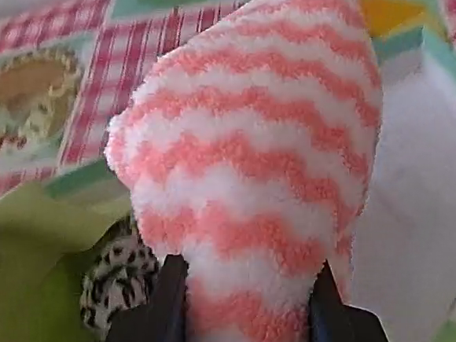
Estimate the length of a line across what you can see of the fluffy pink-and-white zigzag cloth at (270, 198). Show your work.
Real size: about 6.3 cm
Endpoints: (151, 246), (373, 158)
Apparent size = sqrt((373 - 151)^2 + (246 - 158)^2) = 239 px
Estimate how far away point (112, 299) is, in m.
0.162
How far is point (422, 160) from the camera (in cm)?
22.4
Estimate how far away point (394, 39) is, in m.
0.242
